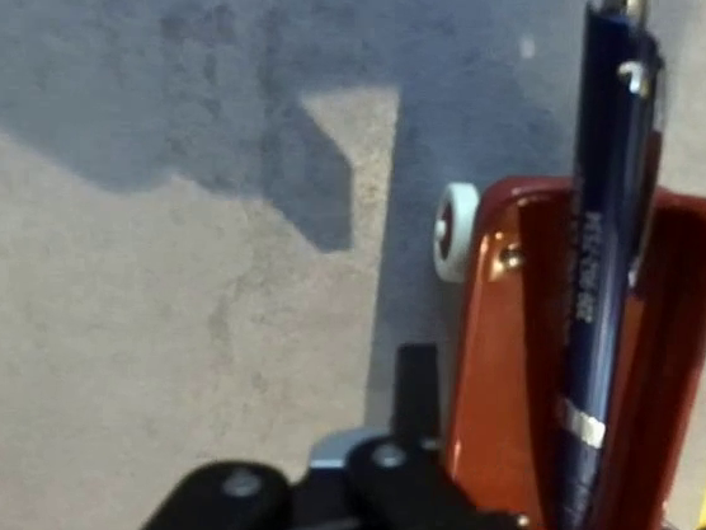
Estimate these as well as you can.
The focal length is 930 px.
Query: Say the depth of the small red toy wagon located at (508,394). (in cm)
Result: about 19.9 centimetres
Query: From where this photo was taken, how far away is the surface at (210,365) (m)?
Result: about 0.216 metres
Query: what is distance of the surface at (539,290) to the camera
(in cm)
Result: about 19.0 centimetres
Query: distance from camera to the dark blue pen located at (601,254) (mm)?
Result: about 157 millimetres
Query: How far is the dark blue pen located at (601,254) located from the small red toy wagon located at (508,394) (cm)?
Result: about 5.2 centimetres
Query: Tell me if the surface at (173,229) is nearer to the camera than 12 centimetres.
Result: nope
